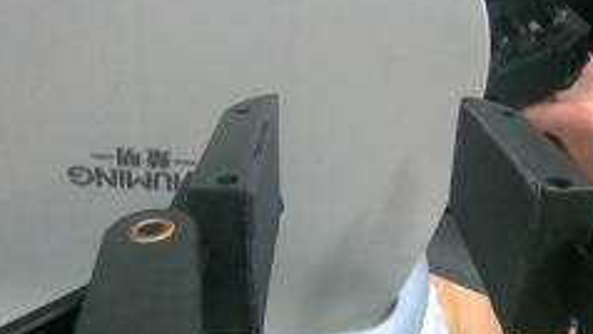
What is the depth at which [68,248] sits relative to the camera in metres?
0.151

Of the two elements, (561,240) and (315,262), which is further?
(315,262)

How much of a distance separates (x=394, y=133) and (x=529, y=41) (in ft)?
0.662

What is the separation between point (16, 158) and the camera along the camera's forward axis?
138 millimetres

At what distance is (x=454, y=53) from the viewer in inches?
5.01

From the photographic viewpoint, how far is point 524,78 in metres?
0.291

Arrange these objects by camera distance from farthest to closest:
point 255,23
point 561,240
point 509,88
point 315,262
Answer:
point 509,88
point 315,262
point 255,23
point 561,240

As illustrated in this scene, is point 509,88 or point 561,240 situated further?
point 509,88

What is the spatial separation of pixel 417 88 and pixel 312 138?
2.9 centimetres

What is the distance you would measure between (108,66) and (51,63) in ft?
0.042

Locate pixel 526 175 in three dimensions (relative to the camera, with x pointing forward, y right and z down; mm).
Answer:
(76, 33, 1)

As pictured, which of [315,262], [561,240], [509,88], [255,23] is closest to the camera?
[561,240]

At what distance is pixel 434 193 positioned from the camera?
0.148m

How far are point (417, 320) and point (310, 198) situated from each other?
5.8 centimetres

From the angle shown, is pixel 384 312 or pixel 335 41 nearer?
pixel 335 41

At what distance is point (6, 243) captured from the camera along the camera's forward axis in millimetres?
151

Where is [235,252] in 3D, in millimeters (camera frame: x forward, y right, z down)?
(78, -9, 12)

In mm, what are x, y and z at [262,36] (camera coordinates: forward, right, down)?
(123, -8, -30)

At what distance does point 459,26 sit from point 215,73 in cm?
5.9

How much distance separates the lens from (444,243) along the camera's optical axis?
5.013 feet

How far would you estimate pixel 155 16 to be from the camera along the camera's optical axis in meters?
0.119

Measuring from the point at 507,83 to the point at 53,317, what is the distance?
0.272 metres

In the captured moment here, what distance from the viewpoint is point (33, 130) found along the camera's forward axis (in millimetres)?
133
